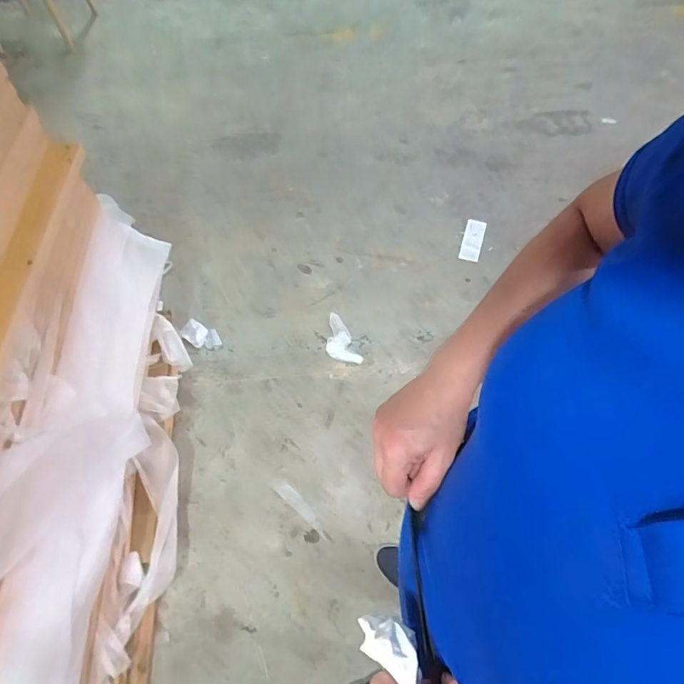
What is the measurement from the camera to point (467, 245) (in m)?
1.707

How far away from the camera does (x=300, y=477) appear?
1285mm

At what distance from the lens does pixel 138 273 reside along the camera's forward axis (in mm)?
1216

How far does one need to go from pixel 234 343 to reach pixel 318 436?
419mm

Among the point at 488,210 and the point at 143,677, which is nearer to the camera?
the point at 143,677

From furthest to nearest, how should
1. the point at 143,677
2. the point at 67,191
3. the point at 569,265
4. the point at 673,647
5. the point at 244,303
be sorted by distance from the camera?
the point at 244,303, the point at 143,677, the point at 67,191, the point at 569,265, the point at 673,647

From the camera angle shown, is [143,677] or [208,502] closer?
[143,677]

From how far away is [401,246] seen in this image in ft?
5.687

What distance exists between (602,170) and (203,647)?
2.476 meters

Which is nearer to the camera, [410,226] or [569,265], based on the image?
[569,265]

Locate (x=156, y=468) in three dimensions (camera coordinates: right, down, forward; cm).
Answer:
(-48.0, 32.5, 116.4)

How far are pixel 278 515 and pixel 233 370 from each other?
47.0cm

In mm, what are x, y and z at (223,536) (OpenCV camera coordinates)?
(-319, 522, 1211)

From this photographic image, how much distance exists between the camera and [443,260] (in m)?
1.723

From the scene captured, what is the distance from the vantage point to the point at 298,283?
161.1cm

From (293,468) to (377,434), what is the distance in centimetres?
96.4

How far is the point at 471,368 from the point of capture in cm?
37.5

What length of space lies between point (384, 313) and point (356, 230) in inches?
15.71

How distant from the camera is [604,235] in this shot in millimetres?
371

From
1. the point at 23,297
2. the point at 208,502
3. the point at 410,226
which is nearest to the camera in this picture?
the point at 23,297

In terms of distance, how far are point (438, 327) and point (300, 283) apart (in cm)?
50.9

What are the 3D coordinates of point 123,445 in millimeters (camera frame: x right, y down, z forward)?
(-473, 224, 979)

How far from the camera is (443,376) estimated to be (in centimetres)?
38.3
